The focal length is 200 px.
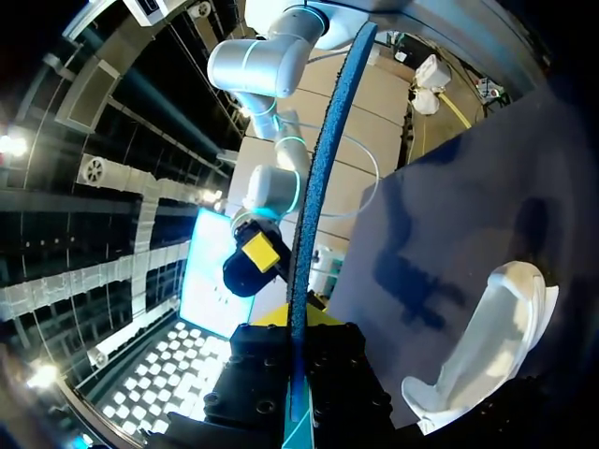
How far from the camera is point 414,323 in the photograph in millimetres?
323

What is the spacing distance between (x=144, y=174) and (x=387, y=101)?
5154 millimetres

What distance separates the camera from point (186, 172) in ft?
16.926

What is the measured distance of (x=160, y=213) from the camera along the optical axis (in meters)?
4.512

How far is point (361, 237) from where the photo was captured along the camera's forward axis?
826 mm

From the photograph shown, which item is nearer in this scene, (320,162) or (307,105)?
(320,162)

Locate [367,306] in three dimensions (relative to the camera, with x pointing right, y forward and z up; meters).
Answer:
(0.218, 0.562, -0.243)

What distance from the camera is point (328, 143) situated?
67 mm

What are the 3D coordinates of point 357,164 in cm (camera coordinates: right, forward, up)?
(67.7, 211.8, 74.6)

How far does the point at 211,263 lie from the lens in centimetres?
148.7

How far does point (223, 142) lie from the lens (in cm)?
592.9

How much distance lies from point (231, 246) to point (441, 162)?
4.793 ft

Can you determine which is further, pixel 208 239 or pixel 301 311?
pixel 208 239

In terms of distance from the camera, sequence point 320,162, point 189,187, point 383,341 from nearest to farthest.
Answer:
point 320,162 → point 383,341 → point 189,187

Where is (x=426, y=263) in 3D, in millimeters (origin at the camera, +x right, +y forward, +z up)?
(276, 357, -74)

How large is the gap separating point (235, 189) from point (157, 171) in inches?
142.36

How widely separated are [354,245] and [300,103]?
76.41 inches

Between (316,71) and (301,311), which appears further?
(316,71)

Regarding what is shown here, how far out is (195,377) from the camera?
3.771 m

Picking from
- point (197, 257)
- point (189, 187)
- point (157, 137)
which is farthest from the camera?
point (189, 187)

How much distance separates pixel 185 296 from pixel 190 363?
15.596ft

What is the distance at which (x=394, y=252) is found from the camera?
0.513 metres

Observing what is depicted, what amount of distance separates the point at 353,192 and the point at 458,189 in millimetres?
1898
